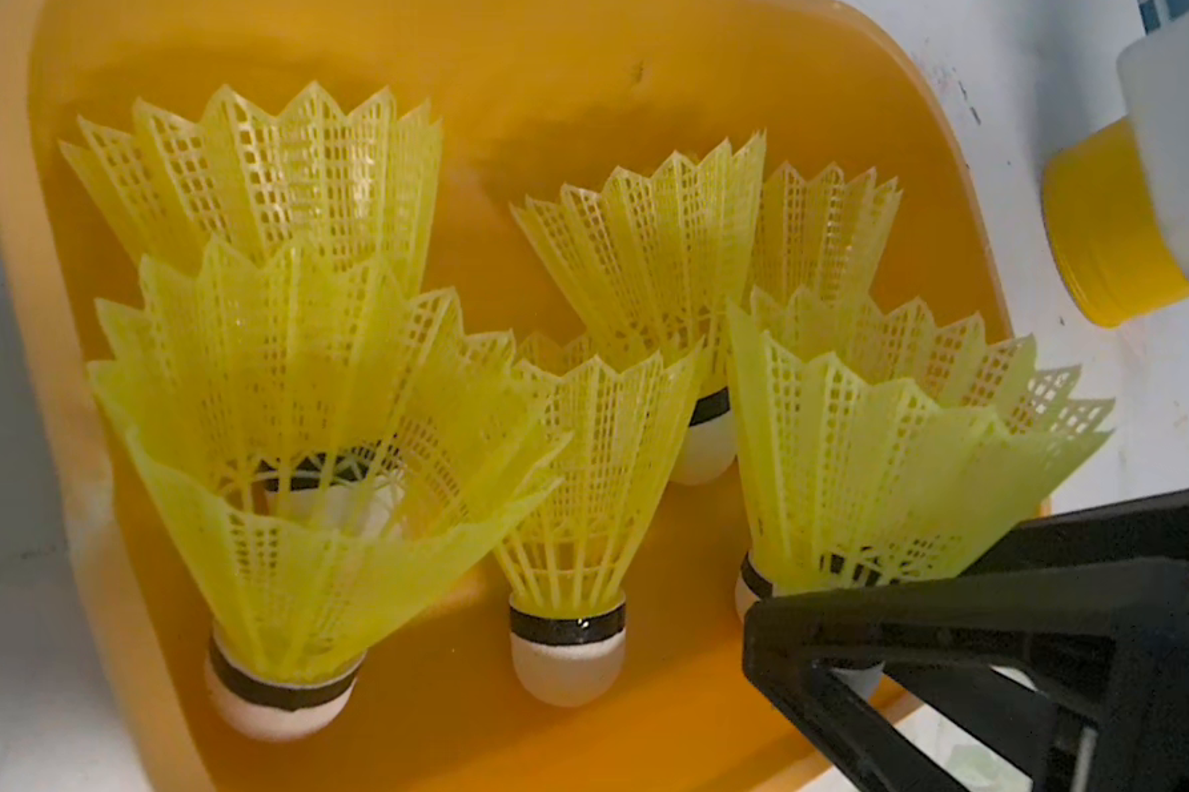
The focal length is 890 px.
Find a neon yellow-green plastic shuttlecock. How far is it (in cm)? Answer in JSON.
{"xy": [341, 447], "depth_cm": 16.4}
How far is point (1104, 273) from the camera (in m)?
0.443
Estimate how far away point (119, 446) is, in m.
0.120
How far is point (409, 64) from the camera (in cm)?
18.5
